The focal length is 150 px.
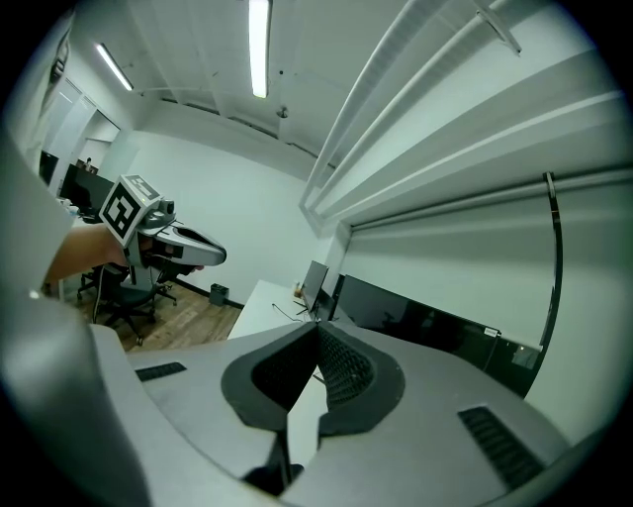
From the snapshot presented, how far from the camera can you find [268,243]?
2515mm

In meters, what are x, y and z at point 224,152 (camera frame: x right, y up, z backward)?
(-1.779, 1.879, -2.305)

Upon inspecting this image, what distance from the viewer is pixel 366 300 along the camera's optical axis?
510mm

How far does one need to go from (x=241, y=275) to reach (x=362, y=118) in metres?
3.098

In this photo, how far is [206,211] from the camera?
225.2 cm

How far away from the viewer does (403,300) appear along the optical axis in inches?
14.05

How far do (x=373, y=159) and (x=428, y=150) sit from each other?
1.675 feet

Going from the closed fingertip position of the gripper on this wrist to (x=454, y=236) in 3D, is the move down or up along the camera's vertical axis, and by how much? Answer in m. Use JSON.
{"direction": "up", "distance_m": 0.125}

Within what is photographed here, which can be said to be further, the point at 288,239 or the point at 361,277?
the point at 288,239

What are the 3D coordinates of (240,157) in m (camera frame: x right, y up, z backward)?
(-1.430, 1.732, -2.389)

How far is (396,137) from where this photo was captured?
752 mm

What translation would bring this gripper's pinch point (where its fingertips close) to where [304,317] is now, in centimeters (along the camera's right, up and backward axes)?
(-10.1, -52.2, -110.4)

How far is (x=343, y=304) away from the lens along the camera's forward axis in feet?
2.145

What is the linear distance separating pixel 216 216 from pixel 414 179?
2810 mm

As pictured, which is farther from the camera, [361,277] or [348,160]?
[361,277]

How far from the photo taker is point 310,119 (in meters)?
2.037

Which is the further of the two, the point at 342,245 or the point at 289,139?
the point at 289,139

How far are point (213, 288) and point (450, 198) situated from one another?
300.7cm

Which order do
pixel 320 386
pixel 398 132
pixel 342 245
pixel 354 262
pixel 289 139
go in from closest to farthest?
pixel 320 386 < pixel 398 132 < pixel 354 262 < pixel 342 245 < pixel 289 139

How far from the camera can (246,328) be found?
2.457ft

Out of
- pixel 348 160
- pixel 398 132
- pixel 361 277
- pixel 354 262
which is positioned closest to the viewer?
pixel 398 132

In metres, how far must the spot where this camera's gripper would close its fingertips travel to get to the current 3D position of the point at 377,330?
0.400

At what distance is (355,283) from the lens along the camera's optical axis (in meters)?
0.622

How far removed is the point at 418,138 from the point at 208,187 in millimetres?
3050

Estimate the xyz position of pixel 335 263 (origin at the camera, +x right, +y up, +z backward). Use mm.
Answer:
(236, -174, -1843)

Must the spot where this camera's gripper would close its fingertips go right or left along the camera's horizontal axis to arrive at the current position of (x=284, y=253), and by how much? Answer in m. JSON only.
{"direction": "left", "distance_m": 0.559}

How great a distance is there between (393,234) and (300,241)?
5.807 feet
